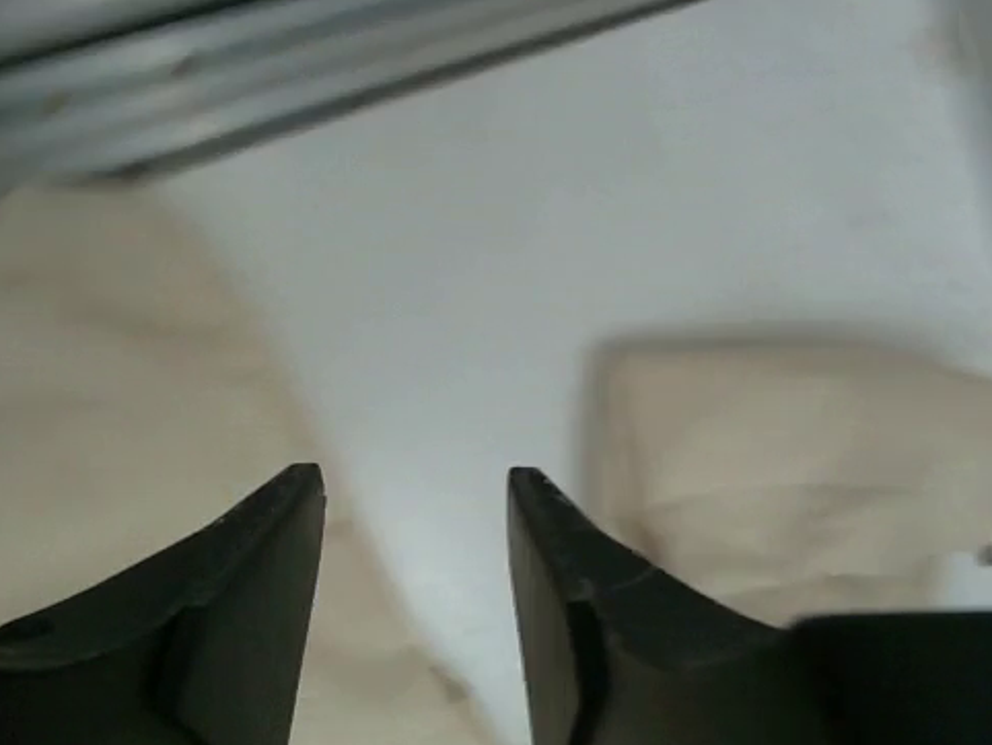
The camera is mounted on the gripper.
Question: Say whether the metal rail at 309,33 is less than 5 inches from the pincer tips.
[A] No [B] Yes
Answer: [A]

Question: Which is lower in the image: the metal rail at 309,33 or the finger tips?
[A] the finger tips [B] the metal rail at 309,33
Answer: [A]

